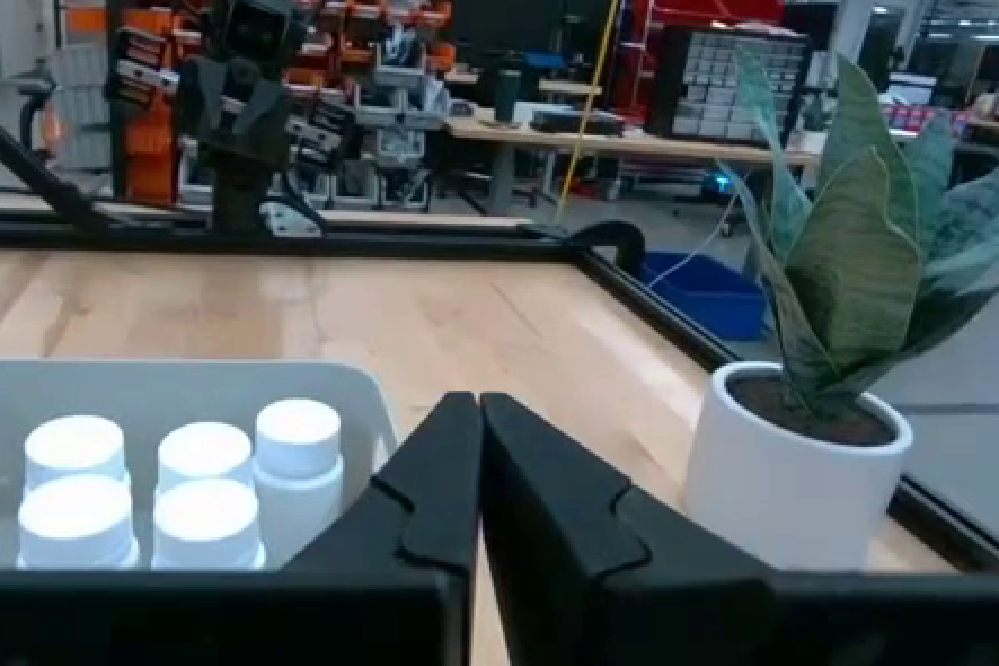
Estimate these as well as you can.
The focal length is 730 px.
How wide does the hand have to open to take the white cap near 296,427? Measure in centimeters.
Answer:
Maybe 3.2 cm.
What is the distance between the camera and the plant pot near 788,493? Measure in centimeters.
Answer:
About 34.3 cm.
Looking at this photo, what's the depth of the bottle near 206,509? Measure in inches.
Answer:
9.8 in or so.
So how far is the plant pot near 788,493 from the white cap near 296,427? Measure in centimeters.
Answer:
Roughly 23.4 cm.
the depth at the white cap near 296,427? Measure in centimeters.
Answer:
The depth is 30.2 cm.
